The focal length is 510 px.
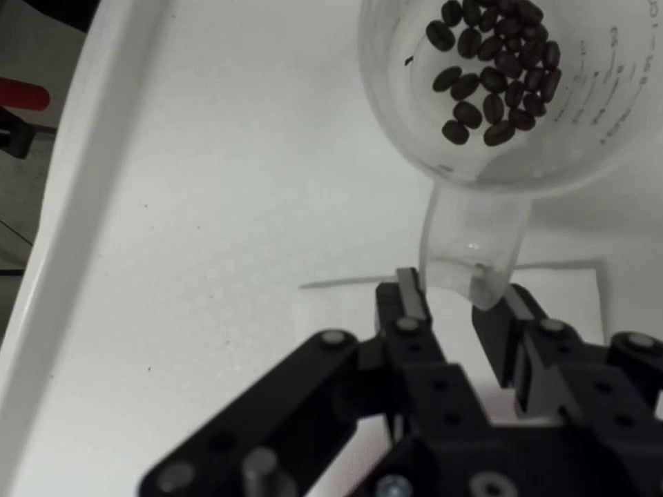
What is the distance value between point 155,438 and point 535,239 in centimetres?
24.4

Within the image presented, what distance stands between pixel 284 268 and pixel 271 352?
0.156ft

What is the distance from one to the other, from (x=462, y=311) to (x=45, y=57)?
138.0 cm

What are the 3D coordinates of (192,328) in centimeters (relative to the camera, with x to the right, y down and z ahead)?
(-8.0, 4.6, 29.4)

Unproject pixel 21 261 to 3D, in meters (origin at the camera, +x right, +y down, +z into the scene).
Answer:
(-0.796, 0.035, 1.337)

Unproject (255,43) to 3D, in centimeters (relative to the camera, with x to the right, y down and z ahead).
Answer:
(-4.0, -10.8, 26.8)

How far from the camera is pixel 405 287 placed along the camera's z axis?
0.15 meters

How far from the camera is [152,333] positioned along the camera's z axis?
30.3 centimetres

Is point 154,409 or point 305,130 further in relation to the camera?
point 154,409

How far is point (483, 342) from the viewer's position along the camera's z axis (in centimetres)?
16.0

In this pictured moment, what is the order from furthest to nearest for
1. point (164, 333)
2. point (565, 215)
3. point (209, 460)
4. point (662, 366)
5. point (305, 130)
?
point (164, 333)
point (305, 130)
point (565, 215)
point (662, 366)
point (209, 460)

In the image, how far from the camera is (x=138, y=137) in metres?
0.29

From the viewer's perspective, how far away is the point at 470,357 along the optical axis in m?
0.25

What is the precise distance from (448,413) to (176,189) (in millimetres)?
235

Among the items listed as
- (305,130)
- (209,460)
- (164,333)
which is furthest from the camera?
(164,333)

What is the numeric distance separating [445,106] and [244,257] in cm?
13.5

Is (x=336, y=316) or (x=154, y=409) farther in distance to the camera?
(x=154, y=409)

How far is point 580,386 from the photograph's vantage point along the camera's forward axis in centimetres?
9.7

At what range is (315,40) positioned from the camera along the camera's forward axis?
0.850ft

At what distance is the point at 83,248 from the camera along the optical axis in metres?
0.30

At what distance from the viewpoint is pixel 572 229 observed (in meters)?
0.23

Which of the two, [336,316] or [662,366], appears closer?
[662,366]

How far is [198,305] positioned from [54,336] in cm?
9.7
